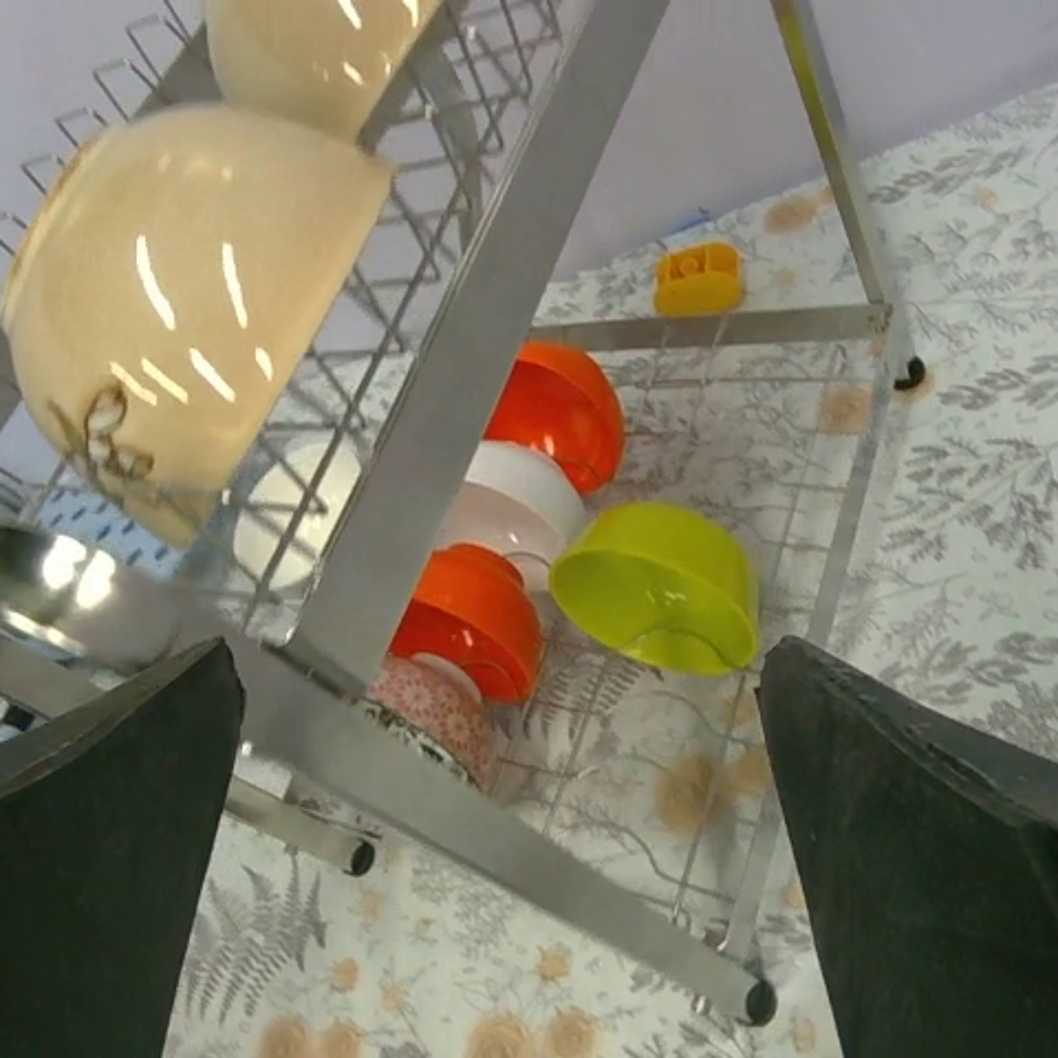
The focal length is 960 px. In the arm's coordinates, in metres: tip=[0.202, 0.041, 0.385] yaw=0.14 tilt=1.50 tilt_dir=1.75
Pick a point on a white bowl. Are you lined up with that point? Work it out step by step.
White bowl: pixel (516, 512)
Where the gripper would land, going straight down: (918, 1013)
Offset right in the picture ≈ -0.134 m
Offset up in the picture ≈ 0.245 m
Picture right, in the arm's axes = (cos(yaw), sin(yaw)) = (cos(0.14), sin(0.14)) = (0.990, 0.140)
Picture up, in the arm's axes = (-sin(yaw), cos(yaw)) = (-0.140, 0.990)
Move = offset right × picture right + offset up × picture up = -0.134 × (0.990, 0.140) + 0.245 × (-0.140, 0.990) = (-0.167, 0.224) m
New position = tip + move = (0.202, 0.041) + (-0.167, 0.224) = (0.035, 0.265) m
Length of the move = √((-0.167)² + 0.224²) = 0.279 m
Lined up (within 0.02 m)? 0.279 ≥ 0.02, so no
